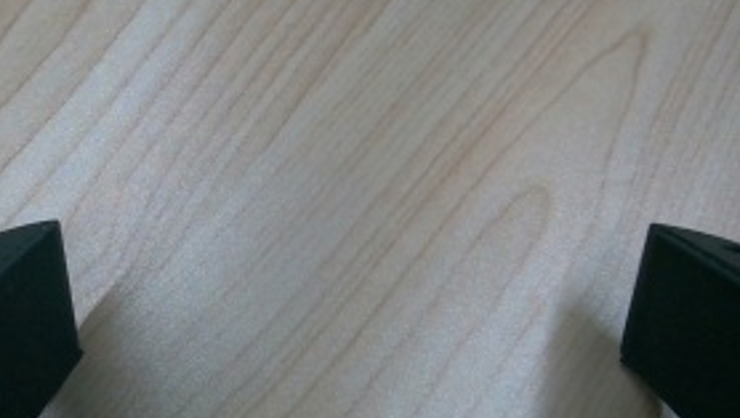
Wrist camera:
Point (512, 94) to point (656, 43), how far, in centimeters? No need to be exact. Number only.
4
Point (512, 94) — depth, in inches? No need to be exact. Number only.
5
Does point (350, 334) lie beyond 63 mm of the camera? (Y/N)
Y
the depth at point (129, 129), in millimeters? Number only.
112
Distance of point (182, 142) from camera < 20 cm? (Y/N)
Y
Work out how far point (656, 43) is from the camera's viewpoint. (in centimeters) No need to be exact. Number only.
14
